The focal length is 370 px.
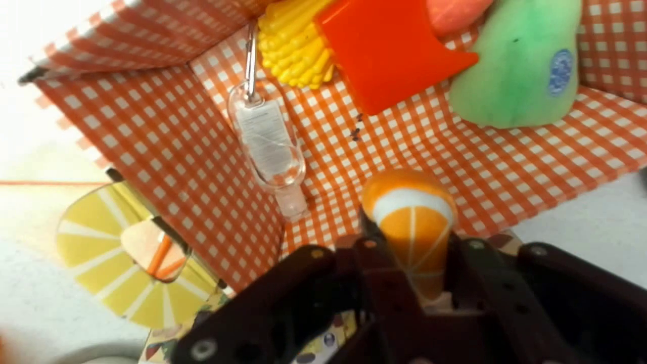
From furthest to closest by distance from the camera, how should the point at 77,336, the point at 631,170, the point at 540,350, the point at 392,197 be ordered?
the point at 77,336 > the point at 631,170 > the point at 392,197 > the point at 540,350

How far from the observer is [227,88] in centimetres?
24.3

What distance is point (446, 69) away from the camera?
0.207 metres

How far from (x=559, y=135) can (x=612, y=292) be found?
147mm

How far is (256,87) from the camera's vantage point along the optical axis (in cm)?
24.0

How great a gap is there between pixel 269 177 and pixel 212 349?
0.184m

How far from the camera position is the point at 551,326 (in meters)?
0.081

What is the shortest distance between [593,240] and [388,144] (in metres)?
0.224

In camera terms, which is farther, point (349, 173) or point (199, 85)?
point (349, 173)

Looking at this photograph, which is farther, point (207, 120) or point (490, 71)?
point (207, 120)

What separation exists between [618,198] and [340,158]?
24.6 cm

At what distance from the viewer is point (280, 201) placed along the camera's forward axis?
0.269 m

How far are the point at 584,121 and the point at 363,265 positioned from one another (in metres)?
0.188

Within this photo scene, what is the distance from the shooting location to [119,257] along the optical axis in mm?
170

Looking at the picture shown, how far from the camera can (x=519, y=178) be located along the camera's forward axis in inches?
8.42

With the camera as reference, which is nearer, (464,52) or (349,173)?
(464,52)

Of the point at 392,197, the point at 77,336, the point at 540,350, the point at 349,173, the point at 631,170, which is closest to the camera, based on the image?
the point at 540,350

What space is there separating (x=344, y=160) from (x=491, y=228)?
0.114 metres

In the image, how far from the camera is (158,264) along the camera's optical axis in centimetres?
27.1

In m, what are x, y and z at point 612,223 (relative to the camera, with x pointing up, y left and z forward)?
(-0.036, -0.256, 0.331)

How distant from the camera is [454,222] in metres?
0.144

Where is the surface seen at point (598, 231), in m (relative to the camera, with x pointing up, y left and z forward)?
(-0.044, -0.246, 0.334)

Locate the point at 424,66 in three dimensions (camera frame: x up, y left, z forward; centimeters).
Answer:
(6.4, -5.5, 20.5)
